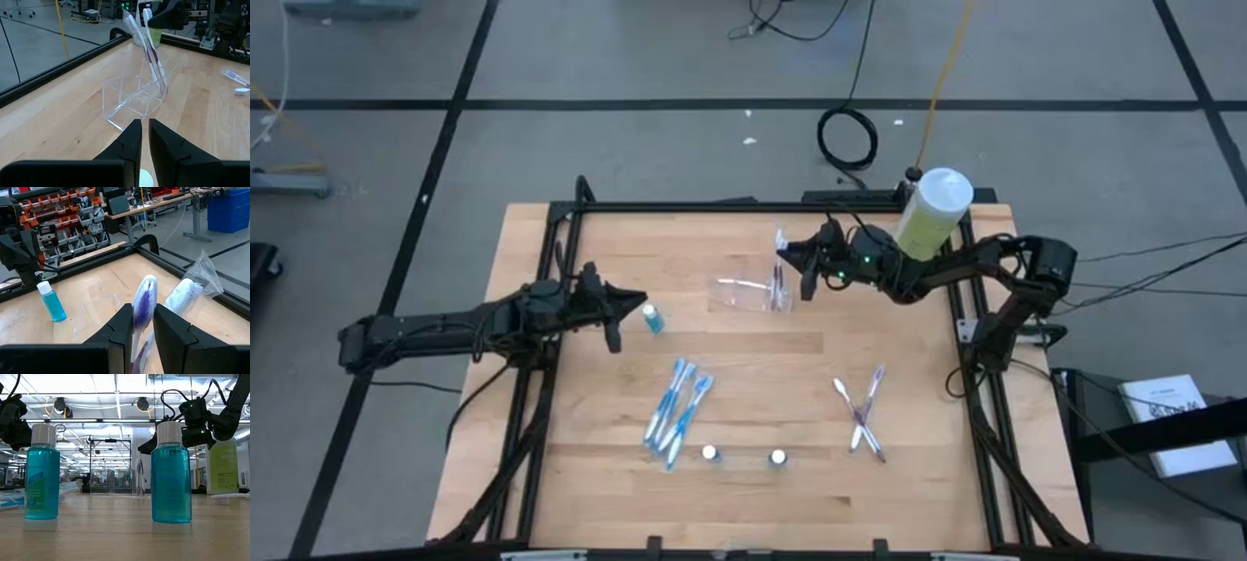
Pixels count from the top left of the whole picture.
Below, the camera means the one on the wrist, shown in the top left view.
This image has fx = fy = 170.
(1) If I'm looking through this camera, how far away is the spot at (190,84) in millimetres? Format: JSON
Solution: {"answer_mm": 448}
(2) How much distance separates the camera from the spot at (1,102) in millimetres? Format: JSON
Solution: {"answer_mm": 312}
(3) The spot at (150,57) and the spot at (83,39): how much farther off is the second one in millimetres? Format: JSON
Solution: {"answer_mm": 2824}
